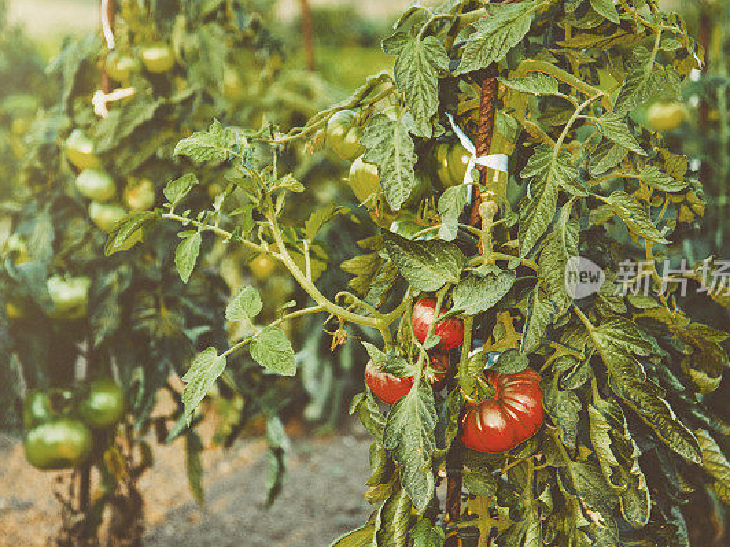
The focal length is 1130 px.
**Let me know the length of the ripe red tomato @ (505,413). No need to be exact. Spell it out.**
ninety-five millimetres

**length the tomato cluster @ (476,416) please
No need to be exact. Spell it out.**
one hundred seventy millimetres

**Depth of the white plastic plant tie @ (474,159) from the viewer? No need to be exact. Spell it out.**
one thousand sixty-nine millimetres

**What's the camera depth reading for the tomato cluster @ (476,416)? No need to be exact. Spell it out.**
one thousand sixty-nine millimetres

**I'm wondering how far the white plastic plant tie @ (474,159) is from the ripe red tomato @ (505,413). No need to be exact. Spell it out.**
two hundred forty-one millimetres

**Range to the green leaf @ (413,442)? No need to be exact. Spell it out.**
one thousand fourteen millimetres

